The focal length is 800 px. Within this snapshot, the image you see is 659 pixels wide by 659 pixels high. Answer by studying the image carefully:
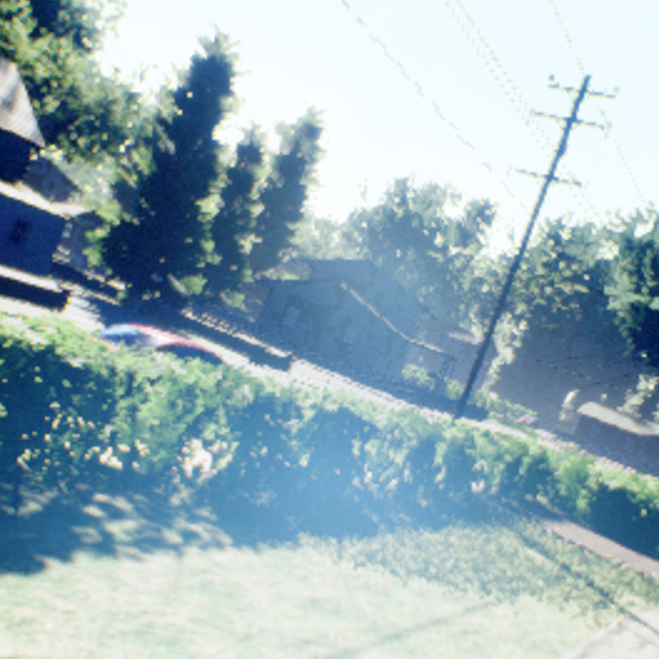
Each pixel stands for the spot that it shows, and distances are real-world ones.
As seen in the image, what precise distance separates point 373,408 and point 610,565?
23.9 ft

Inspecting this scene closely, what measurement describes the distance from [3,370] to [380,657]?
4652 millimetres

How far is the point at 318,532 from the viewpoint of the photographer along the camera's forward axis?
1174 cm

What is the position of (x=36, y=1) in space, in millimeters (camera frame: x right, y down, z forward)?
(-27029, -30298, 78210)

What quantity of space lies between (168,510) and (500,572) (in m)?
6.02

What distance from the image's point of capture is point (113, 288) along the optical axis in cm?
4813

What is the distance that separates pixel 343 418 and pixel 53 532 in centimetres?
613

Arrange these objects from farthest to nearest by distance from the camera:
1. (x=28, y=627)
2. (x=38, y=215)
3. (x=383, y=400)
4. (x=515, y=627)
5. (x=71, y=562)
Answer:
(x=383, y=400)
(x=38, y=215)
(x=515, y=627)
(x=71, y=562)
(x=28, y=627)

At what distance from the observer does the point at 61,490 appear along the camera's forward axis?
9.05 m

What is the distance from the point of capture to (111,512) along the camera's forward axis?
934 centimetres

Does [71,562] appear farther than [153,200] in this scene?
No

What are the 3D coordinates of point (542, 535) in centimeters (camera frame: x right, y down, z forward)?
(514, 497, 1854)

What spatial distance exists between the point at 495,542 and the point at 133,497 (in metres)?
7.92

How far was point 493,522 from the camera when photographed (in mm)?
18017

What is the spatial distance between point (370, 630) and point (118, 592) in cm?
282

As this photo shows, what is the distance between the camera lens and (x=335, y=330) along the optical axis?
64468 mm

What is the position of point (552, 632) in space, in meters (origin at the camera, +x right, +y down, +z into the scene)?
(3.19, 4.33, 10.92)

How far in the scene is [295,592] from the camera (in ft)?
29.0

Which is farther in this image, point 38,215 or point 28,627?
point 38,215

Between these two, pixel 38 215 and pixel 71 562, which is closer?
pixel 71 562

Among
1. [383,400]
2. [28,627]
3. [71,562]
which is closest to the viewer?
[28,627]

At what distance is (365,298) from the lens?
244 ft

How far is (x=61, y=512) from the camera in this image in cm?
875
